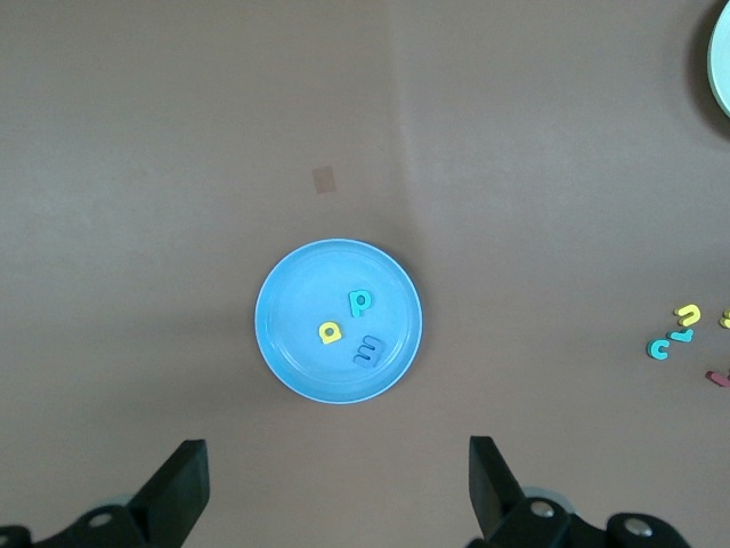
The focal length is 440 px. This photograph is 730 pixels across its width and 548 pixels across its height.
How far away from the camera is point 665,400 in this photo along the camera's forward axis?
552 millimetres

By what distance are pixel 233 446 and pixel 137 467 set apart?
13.0cm

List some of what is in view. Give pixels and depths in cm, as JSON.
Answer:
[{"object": "blue plate", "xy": [284, 343], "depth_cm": 54.1}]

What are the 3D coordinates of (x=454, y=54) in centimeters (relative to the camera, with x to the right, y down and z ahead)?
(10.0, -26.1, 51.2)

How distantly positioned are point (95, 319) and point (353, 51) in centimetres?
45.4

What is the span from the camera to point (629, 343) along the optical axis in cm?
54.5

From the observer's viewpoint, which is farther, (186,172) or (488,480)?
(186,172)

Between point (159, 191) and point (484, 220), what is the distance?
0.394m

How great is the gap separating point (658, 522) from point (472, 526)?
0.553 metres

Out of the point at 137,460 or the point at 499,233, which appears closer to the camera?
the point at 499,233

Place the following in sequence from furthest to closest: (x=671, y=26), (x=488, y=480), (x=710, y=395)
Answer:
(x=710, y=395)
(x=671, y=26)
(x=488, y=480)

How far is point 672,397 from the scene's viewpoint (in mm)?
551

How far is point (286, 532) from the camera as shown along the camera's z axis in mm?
577

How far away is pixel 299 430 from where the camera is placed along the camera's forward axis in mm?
562

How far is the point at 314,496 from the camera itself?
0.571 meters

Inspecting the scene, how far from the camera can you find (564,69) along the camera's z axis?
512 millimetres

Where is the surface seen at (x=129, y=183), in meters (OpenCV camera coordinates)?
(-0.290, -0.116, 0.532)

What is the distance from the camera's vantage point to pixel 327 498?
57.1 centimetres
